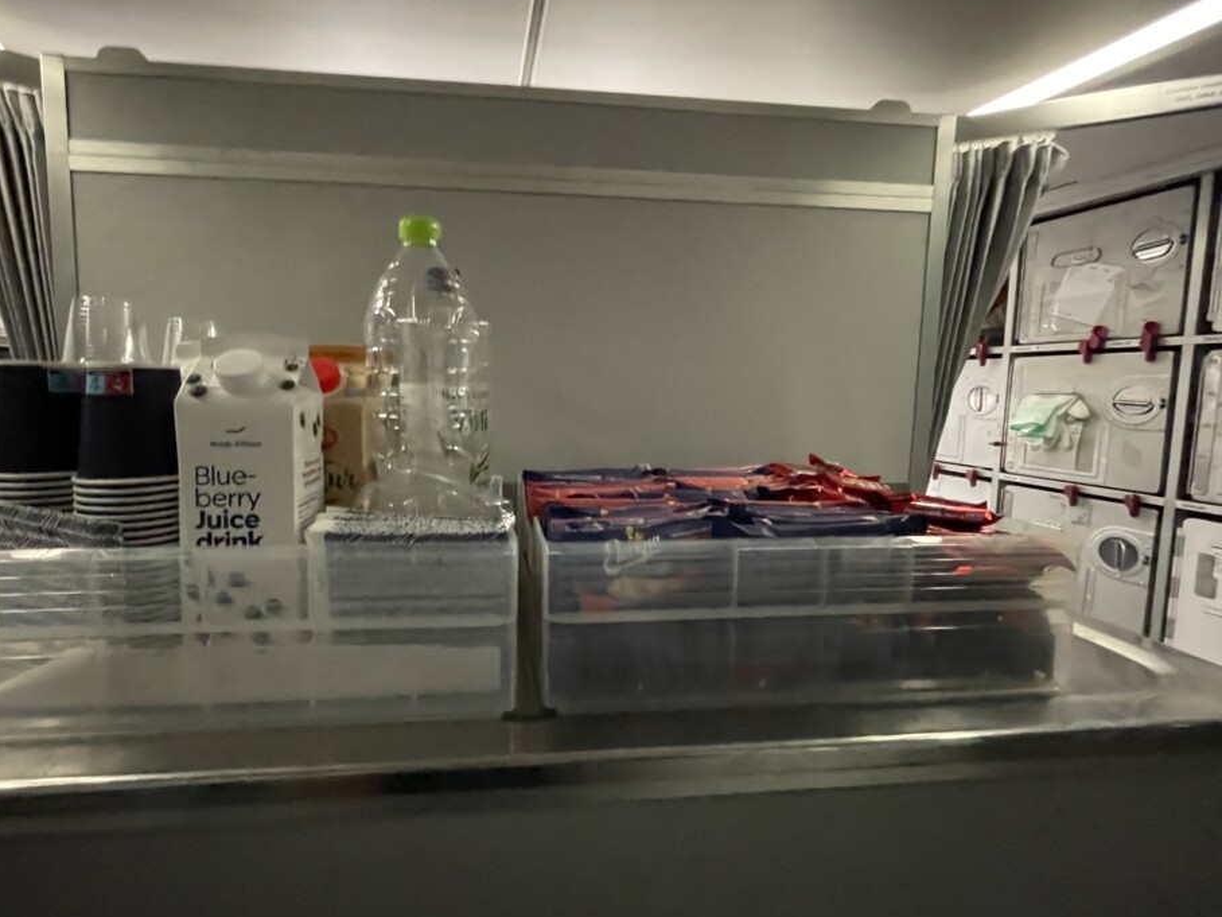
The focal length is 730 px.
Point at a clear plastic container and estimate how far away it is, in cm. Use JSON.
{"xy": [797, 621], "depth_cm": 46.6}
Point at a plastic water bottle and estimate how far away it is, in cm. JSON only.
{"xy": [427, 384], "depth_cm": 59.5}
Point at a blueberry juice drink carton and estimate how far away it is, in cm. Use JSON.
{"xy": [249, 481], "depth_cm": 42.6}
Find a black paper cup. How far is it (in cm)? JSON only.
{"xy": [131, 430], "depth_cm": 43.1}
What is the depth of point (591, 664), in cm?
45.4
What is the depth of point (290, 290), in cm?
68.9
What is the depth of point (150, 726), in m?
0.428
